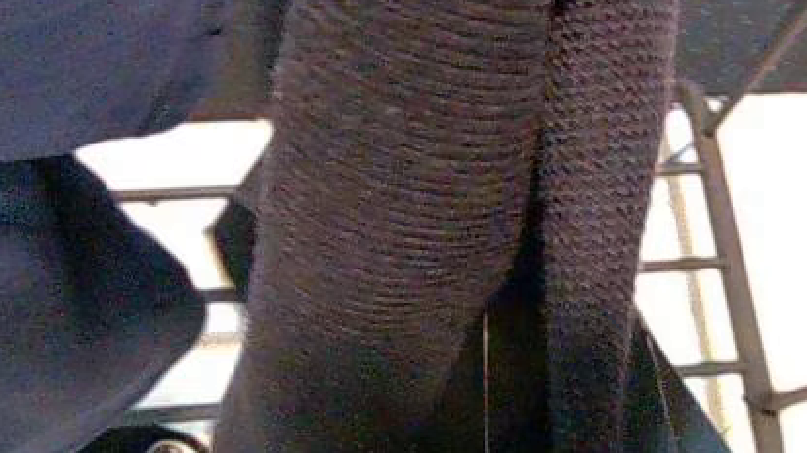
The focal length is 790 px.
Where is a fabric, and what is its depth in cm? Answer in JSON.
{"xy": [479, 26], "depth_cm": 6.3}
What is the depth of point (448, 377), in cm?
8.0
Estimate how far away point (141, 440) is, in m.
0.764
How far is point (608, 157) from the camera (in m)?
0.067
